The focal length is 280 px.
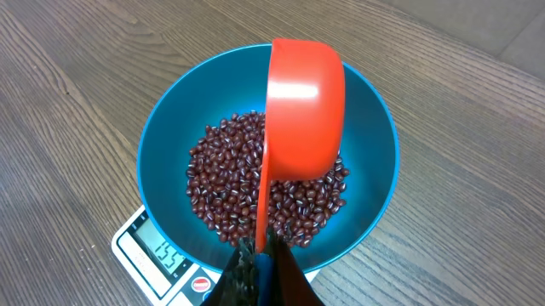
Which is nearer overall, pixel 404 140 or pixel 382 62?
pixel 404 140

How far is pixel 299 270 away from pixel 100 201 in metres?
0.27

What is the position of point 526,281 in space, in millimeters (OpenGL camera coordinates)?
(206, -105, -221)

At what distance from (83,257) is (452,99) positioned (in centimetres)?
40.7

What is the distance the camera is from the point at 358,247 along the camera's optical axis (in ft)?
0.79

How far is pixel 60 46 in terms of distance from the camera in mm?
382

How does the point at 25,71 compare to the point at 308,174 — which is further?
the point at 25,71

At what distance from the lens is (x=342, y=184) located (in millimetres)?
218

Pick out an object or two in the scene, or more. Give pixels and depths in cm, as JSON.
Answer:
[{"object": "blue bowl", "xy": [162, 144], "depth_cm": 20.1}, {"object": "red-maroon beans", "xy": [230, 187], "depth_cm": 21.2}, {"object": "red scoop", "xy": [302, 110], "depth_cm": 9.9}]

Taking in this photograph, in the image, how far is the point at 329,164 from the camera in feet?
0.36

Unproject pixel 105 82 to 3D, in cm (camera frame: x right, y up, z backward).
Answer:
(-20.9, 8.8, -34.8)

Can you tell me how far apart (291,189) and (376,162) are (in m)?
0.06

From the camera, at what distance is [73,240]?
26.1cm

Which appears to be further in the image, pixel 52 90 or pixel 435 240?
pixel 52 90

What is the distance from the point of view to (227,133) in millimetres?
241

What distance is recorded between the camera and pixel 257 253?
3.08 inches

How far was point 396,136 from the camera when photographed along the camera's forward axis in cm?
16.9

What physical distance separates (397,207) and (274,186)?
125 mm
